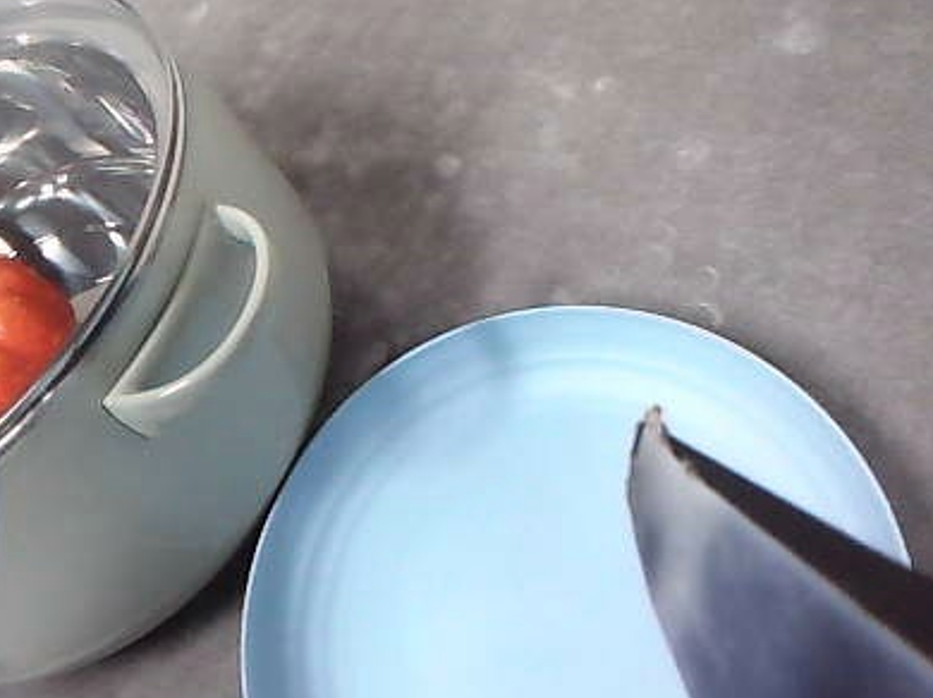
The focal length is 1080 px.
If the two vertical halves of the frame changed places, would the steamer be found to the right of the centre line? Yes.
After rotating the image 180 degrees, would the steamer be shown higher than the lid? Yes.
